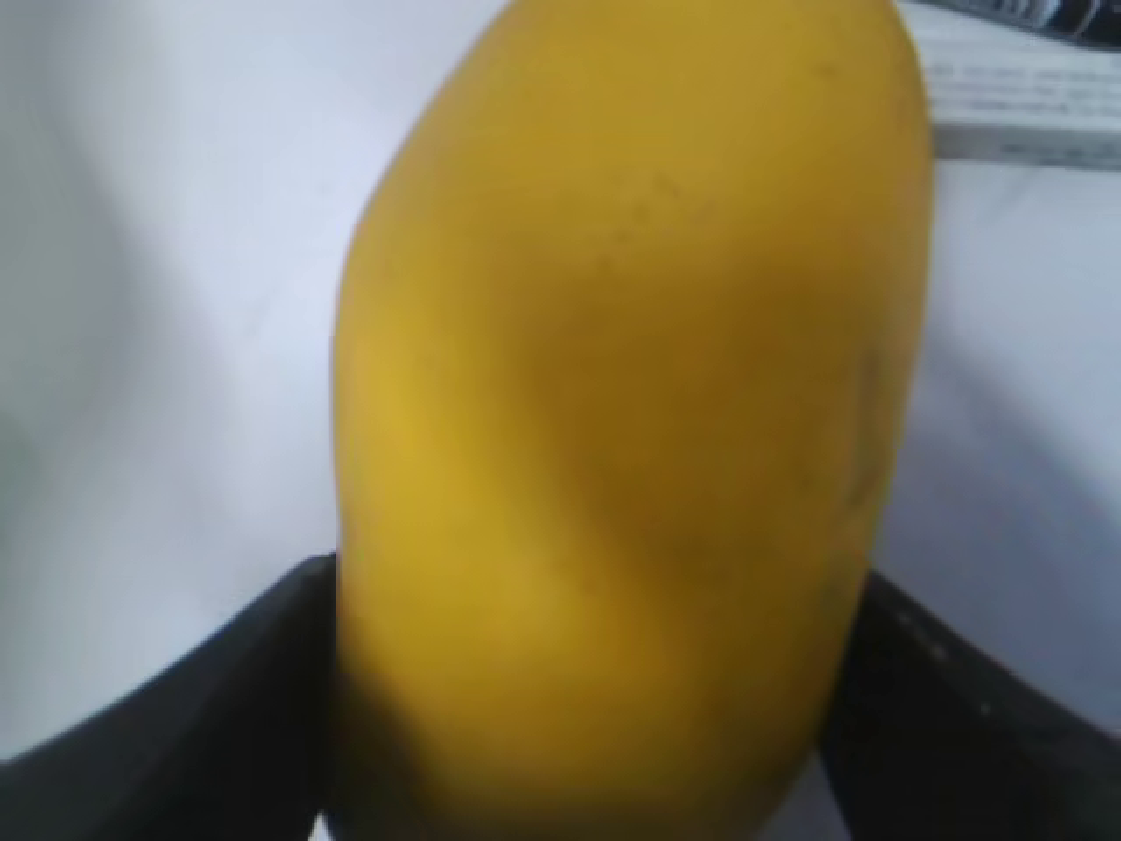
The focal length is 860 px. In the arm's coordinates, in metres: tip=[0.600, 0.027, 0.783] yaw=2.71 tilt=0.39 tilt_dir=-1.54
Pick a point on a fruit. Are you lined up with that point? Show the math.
Fruit: at (596, 703)
Where the gripper would land: (580, 643)
Error right in the image ≈ 0.009 m
Error up in the image ≈ 0.010 m (measured parallel to the ground, though from here the point appears below the landing spot)
Image right, in the arm's axes = (cos(yaw), sin(yaw)) = (cos(2.71), sin(2.71)) = (-0.908, 0.418)
Image up, in the arm's axes = (-sin(yaw), cos(yaw)) = (-0.418, -0.908)
Move = error right × image right + error up × image up = 0.009 × (-0.908, 0.418) + 0.010 × (-0.418, -0.908) = (-0.012, -0.005) m
New position = tip + move = (0.600, 0.027) + (-0.012, -0.005) = (0.588, 0.022) m
Distance to move = √((-0.012)² + (-0.005)²) = 0.013 m
Lined up (within 0.02 m)? 0.013 < 0.02, so yes
